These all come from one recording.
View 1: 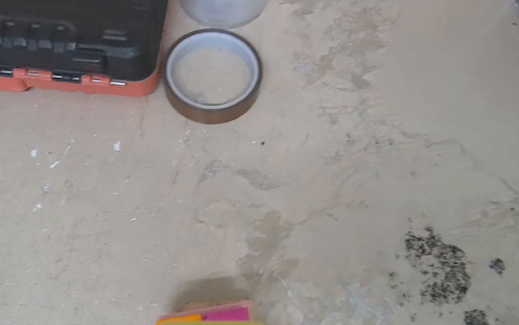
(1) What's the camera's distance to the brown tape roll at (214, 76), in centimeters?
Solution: 35.7
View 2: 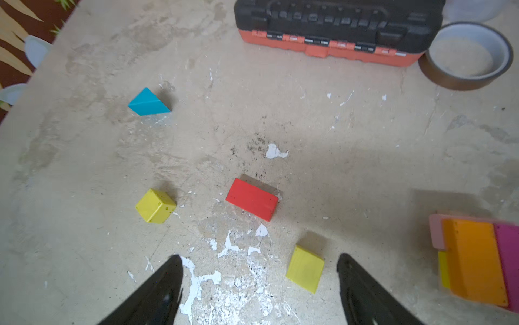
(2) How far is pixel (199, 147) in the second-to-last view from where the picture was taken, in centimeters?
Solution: 31.9
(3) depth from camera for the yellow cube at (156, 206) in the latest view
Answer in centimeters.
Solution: 22.5
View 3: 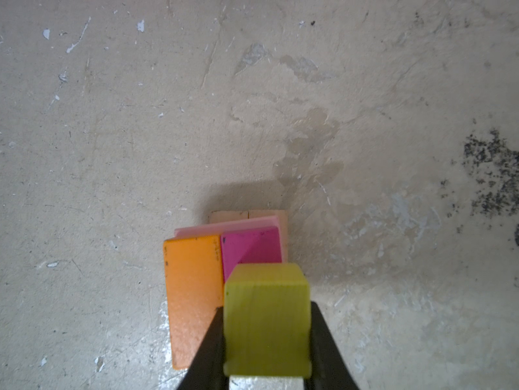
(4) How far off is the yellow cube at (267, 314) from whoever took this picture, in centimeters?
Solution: 7.4
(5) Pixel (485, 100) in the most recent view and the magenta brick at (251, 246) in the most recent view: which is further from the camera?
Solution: pixel (485, 100) in the most recent view
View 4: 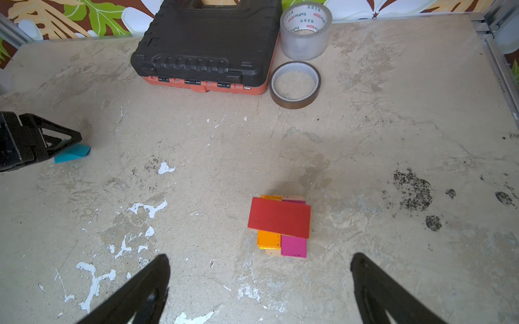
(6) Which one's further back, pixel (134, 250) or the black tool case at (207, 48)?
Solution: black tool case at (207, 48)
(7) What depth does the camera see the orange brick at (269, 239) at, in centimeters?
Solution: 21.8
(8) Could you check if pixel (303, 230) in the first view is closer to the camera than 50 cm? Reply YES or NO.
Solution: YES
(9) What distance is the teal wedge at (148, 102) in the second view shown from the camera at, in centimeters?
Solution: 28.0
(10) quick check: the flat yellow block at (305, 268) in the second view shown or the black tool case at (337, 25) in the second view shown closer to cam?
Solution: flat yellow block
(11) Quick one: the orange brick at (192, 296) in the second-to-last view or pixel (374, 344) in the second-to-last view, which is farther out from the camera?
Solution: pixel (374, 344) in the second-to-last view
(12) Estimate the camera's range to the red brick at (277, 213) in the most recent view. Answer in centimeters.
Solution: 18.6
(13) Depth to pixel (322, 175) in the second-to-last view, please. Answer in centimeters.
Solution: 15.4
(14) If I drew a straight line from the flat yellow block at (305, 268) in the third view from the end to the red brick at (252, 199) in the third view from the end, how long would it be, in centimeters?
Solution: 8.9
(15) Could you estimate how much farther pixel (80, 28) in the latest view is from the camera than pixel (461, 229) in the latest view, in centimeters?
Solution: 27.8
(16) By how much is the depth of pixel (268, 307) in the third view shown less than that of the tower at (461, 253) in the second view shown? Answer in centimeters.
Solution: 7.9
